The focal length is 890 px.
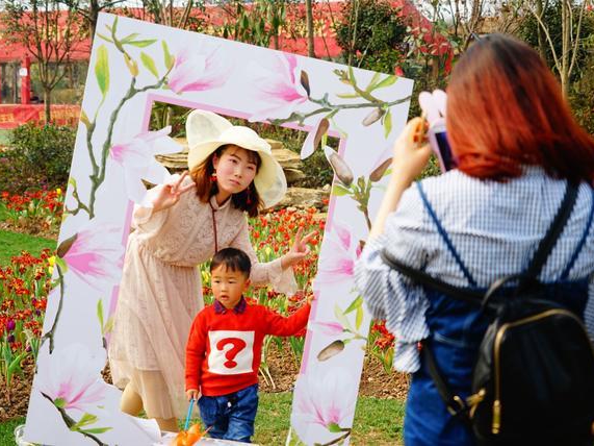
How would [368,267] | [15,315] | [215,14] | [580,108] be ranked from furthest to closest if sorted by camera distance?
[215,14] → [580,108] → [15,315] → [368,267]

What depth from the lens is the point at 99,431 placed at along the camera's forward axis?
310 centimetres

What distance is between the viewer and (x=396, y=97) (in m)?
3.07

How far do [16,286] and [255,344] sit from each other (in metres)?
2.00

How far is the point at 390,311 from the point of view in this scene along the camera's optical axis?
1.91 m

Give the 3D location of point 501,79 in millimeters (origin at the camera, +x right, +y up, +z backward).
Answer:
(414, 289, -1797)

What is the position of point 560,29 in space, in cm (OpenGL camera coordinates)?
(439, 322, -1481)

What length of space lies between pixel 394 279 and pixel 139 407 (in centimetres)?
176

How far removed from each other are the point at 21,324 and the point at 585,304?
307 cm

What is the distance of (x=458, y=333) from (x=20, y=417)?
2714 millimetres

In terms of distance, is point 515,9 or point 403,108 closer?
point 403,108

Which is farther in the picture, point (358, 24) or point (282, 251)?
point (358, 24)

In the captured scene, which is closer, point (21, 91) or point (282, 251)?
point (282, 251)

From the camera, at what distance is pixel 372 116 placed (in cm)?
306

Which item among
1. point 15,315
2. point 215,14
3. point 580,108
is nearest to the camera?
point 15,315

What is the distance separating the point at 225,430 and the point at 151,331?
45 centimetres

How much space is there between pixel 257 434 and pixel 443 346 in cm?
200

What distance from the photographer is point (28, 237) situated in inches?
314

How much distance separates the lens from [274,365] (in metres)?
4.30

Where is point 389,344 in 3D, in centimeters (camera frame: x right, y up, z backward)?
(46, -60, -439)

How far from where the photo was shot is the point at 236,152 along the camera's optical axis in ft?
10.3

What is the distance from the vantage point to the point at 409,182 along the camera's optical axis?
2.02 meters

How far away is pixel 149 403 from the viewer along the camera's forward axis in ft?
10.7
